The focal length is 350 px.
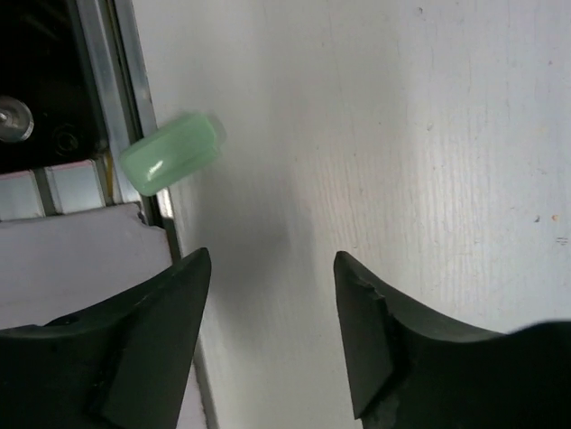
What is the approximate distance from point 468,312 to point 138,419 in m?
0.176

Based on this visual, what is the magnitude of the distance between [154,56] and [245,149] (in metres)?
0.059

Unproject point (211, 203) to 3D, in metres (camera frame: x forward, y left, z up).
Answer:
(0.174, 0.036, 0.005)

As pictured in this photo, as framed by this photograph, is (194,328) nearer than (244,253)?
Yes

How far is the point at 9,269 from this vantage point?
16.8cm

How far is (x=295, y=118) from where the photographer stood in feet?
0.563

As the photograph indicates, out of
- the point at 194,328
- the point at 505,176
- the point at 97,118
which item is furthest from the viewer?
the point at 505,176

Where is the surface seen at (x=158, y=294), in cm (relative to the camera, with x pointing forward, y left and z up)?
(9.4, 3.4, -2.2)

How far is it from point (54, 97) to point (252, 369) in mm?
163

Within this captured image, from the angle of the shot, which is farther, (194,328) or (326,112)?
(326,112)

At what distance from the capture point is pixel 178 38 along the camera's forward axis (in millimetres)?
163

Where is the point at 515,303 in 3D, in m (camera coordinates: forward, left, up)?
(0.194, -0.128, -0.050)

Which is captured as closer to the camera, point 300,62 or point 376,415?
point 376,415

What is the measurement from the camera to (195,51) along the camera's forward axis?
0.539 feet

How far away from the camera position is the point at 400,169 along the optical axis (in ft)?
0.587

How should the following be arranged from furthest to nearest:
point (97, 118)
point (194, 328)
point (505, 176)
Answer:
point (505, 176), point (97, 118), point (194, 328)

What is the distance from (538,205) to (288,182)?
0.135 metres

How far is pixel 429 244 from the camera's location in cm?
18.5

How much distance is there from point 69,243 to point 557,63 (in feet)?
0.845

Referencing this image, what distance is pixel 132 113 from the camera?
0.551 ft

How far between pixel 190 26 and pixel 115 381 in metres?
0.153

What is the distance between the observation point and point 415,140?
0.177 m

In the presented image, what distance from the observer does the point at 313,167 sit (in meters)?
0.175
